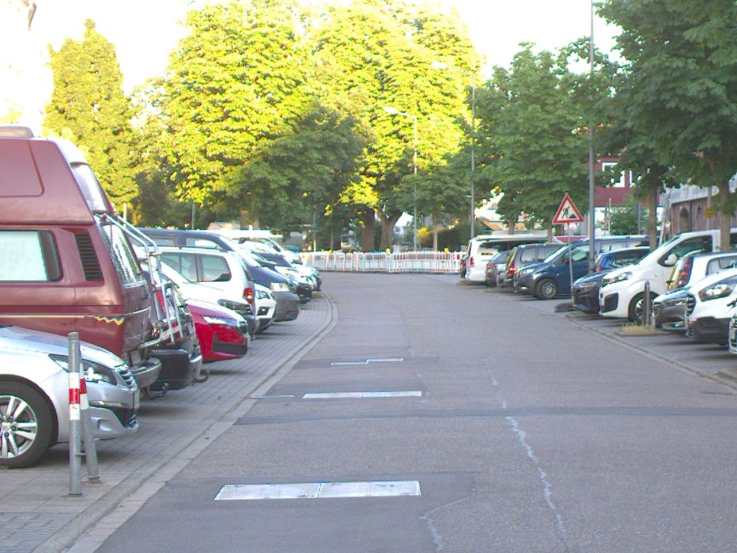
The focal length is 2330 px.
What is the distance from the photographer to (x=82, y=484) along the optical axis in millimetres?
15503

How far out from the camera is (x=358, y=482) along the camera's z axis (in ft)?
50.6

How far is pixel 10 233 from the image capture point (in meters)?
19.0

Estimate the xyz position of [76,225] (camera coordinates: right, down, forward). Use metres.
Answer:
(-2.39, -0.41, 19.15)

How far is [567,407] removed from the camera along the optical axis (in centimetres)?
2219

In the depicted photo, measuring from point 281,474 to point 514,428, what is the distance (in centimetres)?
418

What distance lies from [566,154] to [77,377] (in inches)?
2500

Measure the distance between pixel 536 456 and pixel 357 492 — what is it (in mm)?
2539

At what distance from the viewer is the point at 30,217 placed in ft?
62.9

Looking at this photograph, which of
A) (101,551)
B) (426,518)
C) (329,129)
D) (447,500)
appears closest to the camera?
(101,551)

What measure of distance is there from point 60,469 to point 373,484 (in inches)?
102

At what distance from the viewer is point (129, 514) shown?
13889 millimetres

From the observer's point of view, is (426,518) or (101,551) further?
(426,518)

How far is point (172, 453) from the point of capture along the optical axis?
58.1 feet

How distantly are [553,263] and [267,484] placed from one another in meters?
55.0

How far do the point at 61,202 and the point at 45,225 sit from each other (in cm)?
23

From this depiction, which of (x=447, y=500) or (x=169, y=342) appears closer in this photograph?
(x=447, y=500)

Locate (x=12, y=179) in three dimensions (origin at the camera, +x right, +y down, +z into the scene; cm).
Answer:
(-292, -79, 1924)

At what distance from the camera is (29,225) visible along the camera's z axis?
1913 centimetres

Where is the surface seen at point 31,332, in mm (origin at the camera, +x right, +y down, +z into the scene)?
(-2436, 402, 16929)

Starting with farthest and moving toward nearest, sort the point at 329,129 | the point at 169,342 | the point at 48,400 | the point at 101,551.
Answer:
1. the point at 329,129
2. the point at 169,342
3. the point at 48,400
4. the point at 101,551

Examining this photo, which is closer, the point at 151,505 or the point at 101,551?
the point at 101,551

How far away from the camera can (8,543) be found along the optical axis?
1235 centimetres
